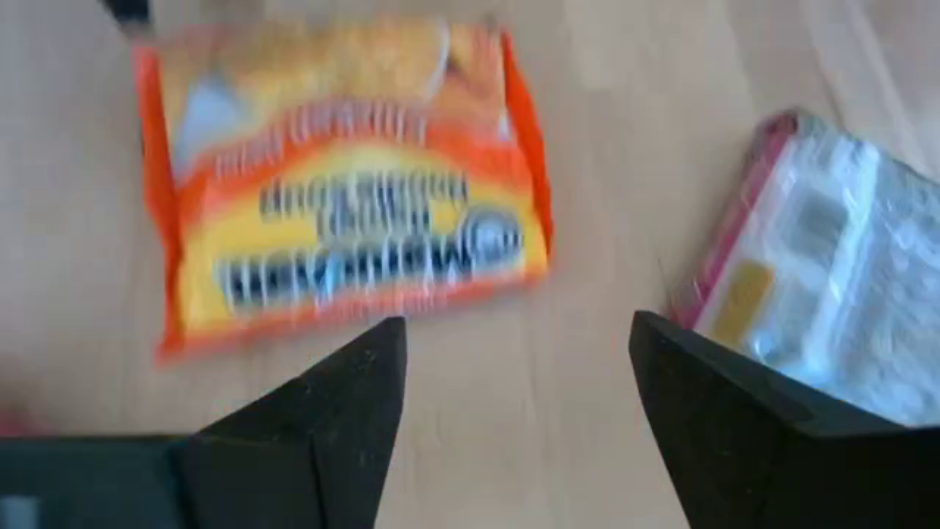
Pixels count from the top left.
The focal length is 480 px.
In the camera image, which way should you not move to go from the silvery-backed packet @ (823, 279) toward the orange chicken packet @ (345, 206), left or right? right
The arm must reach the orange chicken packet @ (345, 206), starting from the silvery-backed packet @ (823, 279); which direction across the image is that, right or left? left
